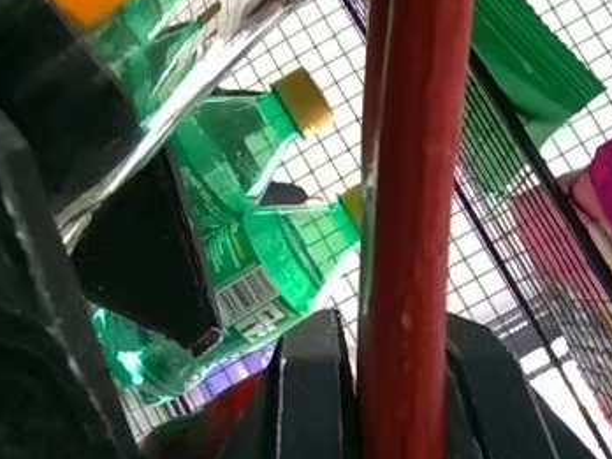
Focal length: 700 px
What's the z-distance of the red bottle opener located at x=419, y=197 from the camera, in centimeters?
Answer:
approx. 6.1 centimeters
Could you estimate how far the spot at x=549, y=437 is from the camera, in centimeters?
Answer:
approx. 6.8 centimeters
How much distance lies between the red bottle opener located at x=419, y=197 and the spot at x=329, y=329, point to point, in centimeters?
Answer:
approx. 2.9 centimeters
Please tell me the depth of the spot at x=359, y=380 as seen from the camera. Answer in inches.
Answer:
approx. 2.7 inches
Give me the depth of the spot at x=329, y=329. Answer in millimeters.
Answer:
approx. 85 millimeters
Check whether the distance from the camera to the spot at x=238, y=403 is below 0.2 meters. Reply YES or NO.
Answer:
NO
